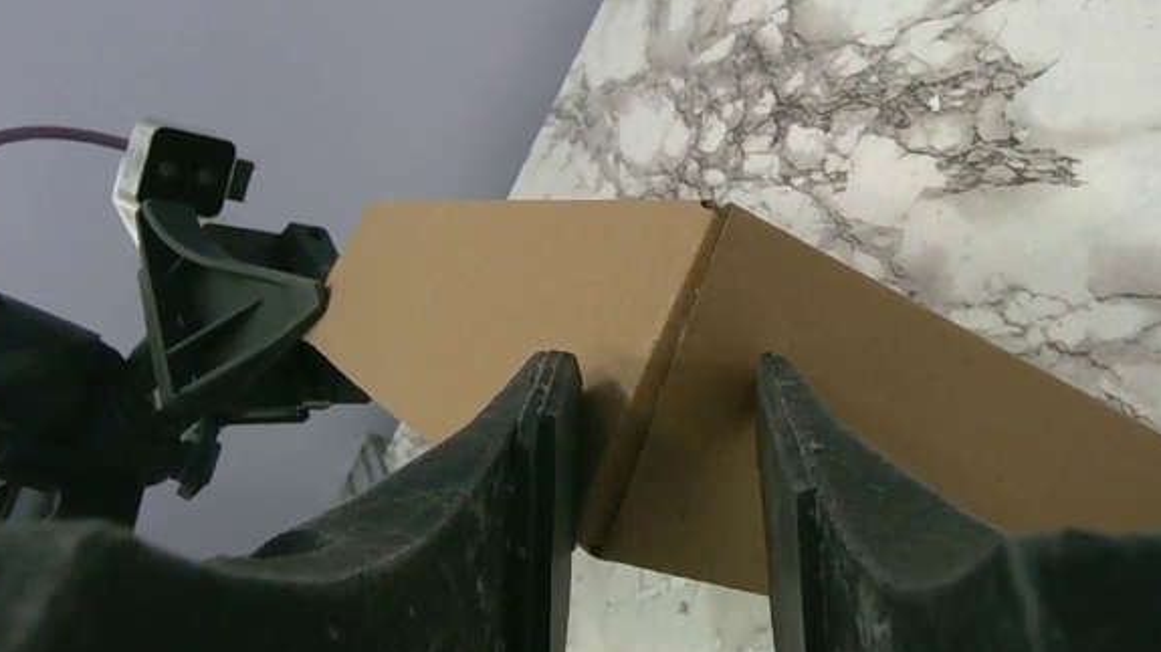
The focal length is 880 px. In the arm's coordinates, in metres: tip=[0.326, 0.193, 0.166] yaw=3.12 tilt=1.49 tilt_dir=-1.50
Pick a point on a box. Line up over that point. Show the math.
Box: at (897, 380)
Spot straight below the gripper: (675, 373)
Error right in the image ≈ 0.016 m
Error up in the image ≈ 0.004 m
Image right, in the arm's axes = (cos(yaw), sin(yaw)) = (cos(3.12), sin(3.12)) = (-1.000, 0.022)
Image up, in the arm's axes = (-sin(yaw), cos(yaw)) = (-0.022, -1.000)
Move = error right * image right + error up * image up = 0.016 * (-1.000, 0.022) + 0.004 * (-0.022, -1.000) = (-0.016, -0.004) m
New position = tip + move = (0.326, 0.193) + (-0.016, -0.004) = (0.310, 0.189) m
Distance to move = sqrt((-0.016)^2 + (-0.004)^2) = 0.016 m
Lined up before moving (within 0.02 m)? 0.016 < 0.02, so yes
